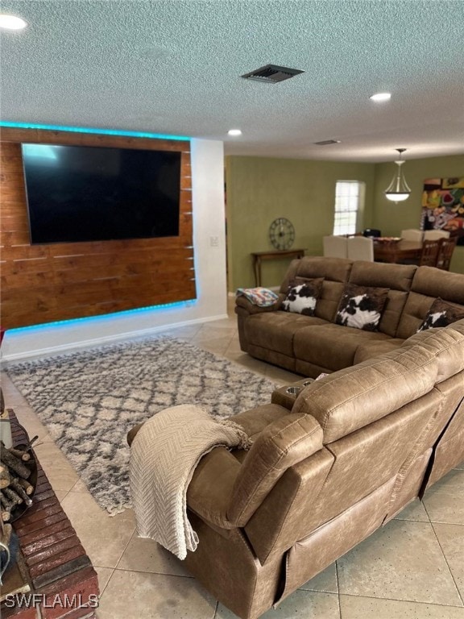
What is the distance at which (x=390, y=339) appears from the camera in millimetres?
3662

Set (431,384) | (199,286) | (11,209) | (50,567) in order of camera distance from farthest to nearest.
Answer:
(199,286) → (11,209) → (431,384) → (50,567)

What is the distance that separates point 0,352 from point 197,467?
3.02 m

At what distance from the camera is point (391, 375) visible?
5.00 feet

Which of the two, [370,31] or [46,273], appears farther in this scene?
[46,273]

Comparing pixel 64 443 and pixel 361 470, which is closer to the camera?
pixel 361 470

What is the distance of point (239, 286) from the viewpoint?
24.6 feet

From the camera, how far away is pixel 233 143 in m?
5.62

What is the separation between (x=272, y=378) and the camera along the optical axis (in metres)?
4.05

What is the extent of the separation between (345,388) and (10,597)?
3.92 ft

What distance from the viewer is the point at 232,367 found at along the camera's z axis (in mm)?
4312

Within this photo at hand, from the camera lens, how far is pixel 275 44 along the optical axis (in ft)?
6.89

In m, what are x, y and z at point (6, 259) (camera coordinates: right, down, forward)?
(-2.26, -0.51, 4.36)

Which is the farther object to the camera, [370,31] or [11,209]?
[11,209]

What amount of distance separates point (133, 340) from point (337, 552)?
3865 mm

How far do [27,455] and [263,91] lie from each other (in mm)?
2613

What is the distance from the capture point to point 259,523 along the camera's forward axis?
4.52 feet

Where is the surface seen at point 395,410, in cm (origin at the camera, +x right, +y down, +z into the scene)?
(58, 36, 154)

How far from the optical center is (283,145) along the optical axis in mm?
5812

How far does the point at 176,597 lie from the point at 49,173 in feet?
12.9

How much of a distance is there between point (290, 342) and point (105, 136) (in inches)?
116

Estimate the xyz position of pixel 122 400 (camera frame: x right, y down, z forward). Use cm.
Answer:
(-90, 76, 359)

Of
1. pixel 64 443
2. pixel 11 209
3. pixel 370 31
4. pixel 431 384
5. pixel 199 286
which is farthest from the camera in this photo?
pixel 199 286
